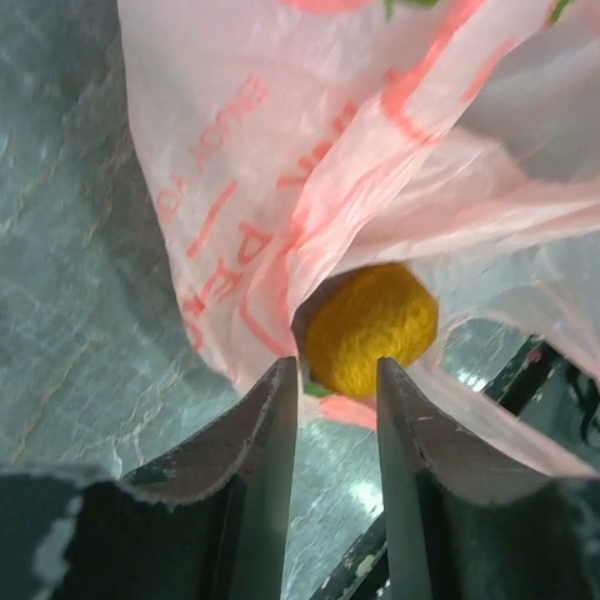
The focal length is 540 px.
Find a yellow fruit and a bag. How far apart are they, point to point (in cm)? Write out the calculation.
Yellow fruit: at (373, 321), depth ~ 23.1 cm
Bag: at (476, 144), depth ~ 22.2 cm
Offset across the image ~ 8.5 cm
Depth offset = 23.1 - 22.2 = 0.9 cm
Distance = sqrt(offset across the image**2 + depth offset**2) = sqrt(8.5**2 + 0.9**2) = 8.5 cm
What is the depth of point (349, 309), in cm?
23.3
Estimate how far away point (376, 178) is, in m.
0.179
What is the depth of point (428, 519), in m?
0.061
